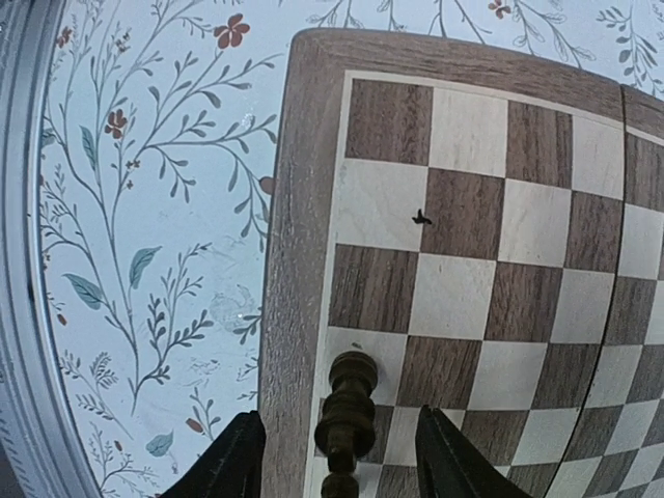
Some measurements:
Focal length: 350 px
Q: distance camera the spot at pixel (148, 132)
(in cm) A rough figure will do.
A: It's 15 centimeters away.
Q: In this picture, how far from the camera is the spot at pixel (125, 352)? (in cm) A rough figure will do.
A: Maybe 17 centimeters.
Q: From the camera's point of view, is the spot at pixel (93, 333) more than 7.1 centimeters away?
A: yes
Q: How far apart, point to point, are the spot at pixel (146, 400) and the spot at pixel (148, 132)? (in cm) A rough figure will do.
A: About 14 centimeters.
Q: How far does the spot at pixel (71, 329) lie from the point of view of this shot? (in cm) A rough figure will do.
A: Its depth is about 17 centimeters.
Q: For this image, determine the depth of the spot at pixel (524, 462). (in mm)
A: The depth is 125 millimeters.
